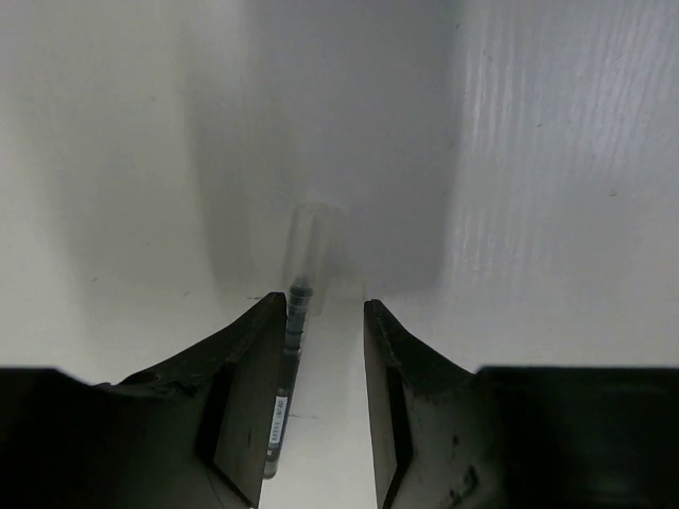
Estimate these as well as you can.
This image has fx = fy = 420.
I want to know how far pixel 245,244 is from the camera.
Answer:
About 153 mm.
Am I right that the dark pen at pixel 289,366 is closer to the camera than pixel 150,151, or not? Write 1 for yes and 0 for no.
Answer:
0
Estimate the real-world distance between the dark pen at pixel 289,366 and pixel 319,141.
Answer:
About 92 mm.
please estimate depth for pixel 491,277
Answer:
About 153 mm.
From where this photo was taken, how far away is pixel 103,101?
Answer:
About 132 mm.
What is the depth value of pixel 526,123?
Answer:
About 127 mm.
Depth reading at pixel 319,141?
Answer:
About 134 mm.
how far apart pixel 491,277 and pixel 245,244
Answer:
About 91 mm.
